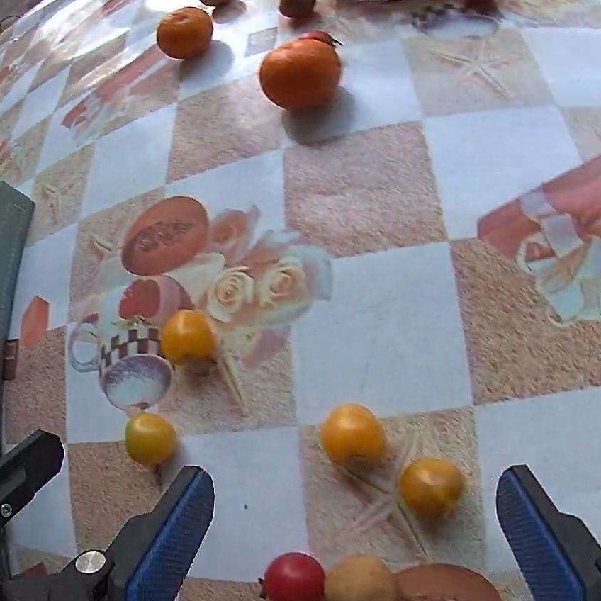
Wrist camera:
Operator: In terms of width, is the yellow-orange tomato seen at column 429, row 483 smaller than 5 cm? (Y/N)
Robot: Y.
Operator: In the image, should the yellow-orange tomato seen at column 429, row 483 move up or down to reach the tan round fruit seen at column 362, row 592?
Robot: down
Operator: Move the yellow-orange tomato seen at column 429, row 483, not the camera: which way, horizontally, gets it centred in the image?
Robot: left
